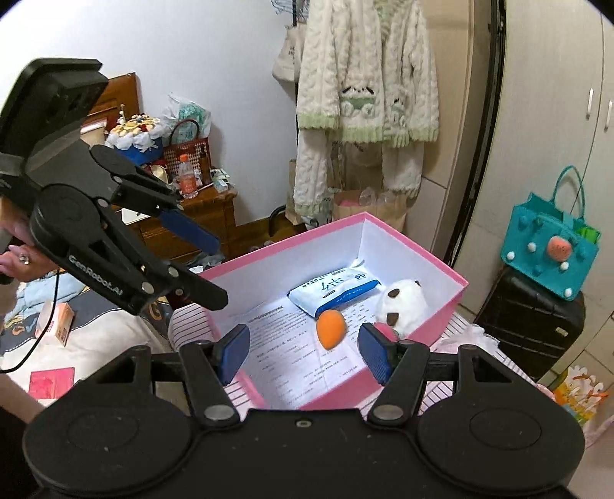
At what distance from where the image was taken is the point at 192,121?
1.026 metres

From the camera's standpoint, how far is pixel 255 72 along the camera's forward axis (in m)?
1.120

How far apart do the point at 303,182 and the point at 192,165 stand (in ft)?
1.448

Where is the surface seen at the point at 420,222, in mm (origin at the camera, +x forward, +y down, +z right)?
(1249, -200, 552)

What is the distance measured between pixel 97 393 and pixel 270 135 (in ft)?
4.855

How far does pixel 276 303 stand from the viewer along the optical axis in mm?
429

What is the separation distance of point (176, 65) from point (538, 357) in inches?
69.27

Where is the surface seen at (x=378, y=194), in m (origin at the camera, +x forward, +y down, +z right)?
(1.173, -0.302, 0.326)

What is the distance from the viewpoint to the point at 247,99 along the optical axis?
3.911ft

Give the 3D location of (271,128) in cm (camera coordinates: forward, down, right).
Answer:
(133.8, -69.9, -15.6)

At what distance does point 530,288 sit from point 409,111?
0.717m

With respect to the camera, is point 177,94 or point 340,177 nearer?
point 177,94

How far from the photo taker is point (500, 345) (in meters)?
0.750

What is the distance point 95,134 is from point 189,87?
46.0 cm

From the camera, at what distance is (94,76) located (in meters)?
0.117

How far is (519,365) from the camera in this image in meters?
0.707

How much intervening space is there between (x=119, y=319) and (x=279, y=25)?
4.543ft

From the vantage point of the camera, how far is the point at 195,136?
1.076 m

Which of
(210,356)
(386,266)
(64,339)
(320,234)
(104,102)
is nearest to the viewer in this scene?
(210,356)

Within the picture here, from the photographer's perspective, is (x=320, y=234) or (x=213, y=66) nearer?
(x=320, y=234)

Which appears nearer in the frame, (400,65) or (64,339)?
(64,339)

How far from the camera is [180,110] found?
0.980 m

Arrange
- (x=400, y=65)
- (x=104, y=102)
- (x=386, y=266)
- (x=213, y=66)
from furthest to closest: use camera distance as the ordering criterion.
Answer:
(x=213, y=66) > (x=104, y=102) > (x=400, y=65) > (x=386, y=266)
